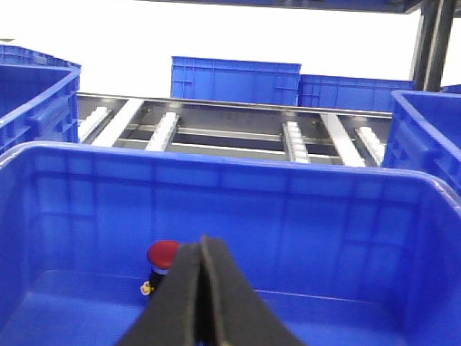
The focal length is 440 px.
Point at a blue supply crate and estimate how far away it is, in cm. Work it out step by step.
Position in the image: (198, 79)
Edge pixels: (172, 77), (298, 84)
Span in pixels = √((298 - 172)² + (84 - 77)²) = 126 px
True span ≈ 36.1 cm
Distance from the camera = focal length × true span / span in pixels = 440 × 36.1 / 126 = 126.1 cm
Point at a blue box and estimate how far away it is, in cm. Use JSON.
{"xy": [321, 91], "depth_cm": 147.3}
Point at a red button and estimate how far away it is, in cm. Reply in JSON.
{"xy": [162, 251], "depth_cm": 43.2}
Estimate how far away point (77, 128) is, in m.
0.742
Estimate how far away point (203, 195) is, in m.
0.451
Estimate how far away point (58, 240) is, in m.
0.493
